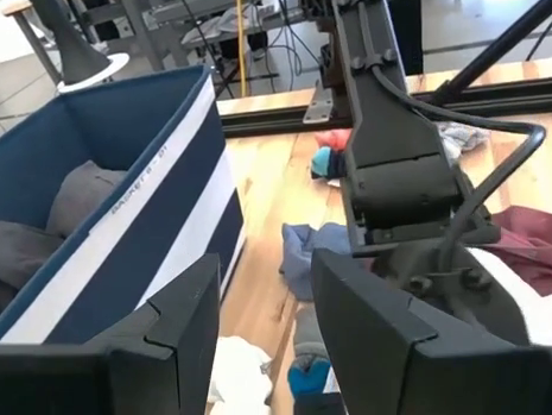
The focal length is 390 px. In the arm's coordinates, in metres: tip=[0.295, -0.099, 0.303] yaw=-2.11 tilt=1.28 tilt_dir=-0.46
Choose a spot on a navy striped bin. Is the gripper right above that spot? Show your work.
Navy striped bin: pixel (166, 213)
Where the gripper would land: below the image
Error right in the image ≈ -0.107 m
Error up in the image ≈ 0.212 m
Image right, in the arm's axes = (cos(yaw), sin(yaw)) = (cos(-2.11), sin(-2.11)) = (-0.513, -0.858)
Image up, in the arm's axes = (-sin(yaw), cos(yaw)) = (0.858, -0.513)
Move = error right × image right + error up × image up = -0.107 × (-0.513, -0.858) + 0.212 × (0.858, -0.513) = (0.237, -0.017) m
Goal = tip + move = (0.295, -0.099) + (0.237, -0.017) = (0.532, -0.116) m
Length of the move = √(0.237² + (-0.017)²) = 0.238 m
Lined up (within 0.02 m)? 0.238 ≥ 0.02, so no
